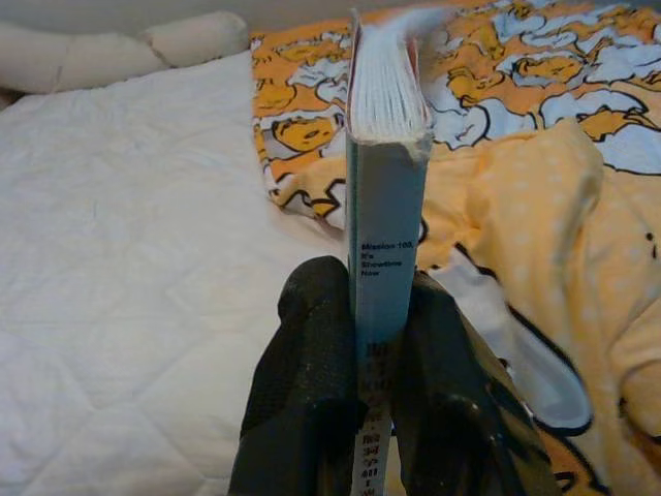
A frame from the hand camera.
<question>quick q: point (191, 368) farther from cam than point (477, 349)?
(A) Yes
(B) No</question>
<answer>(A)</answer>
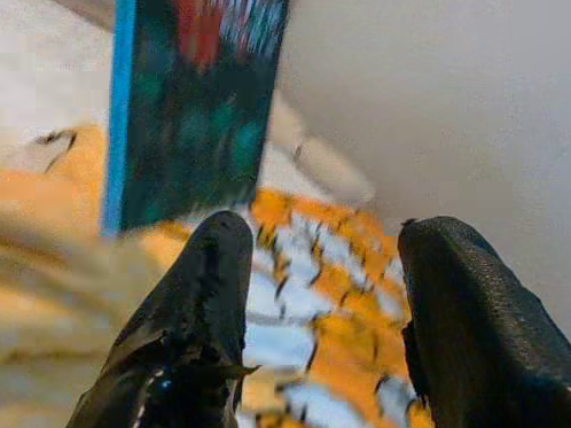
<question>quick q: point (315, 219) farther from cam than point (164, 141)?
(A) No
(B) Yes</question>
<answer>(B)</answer>
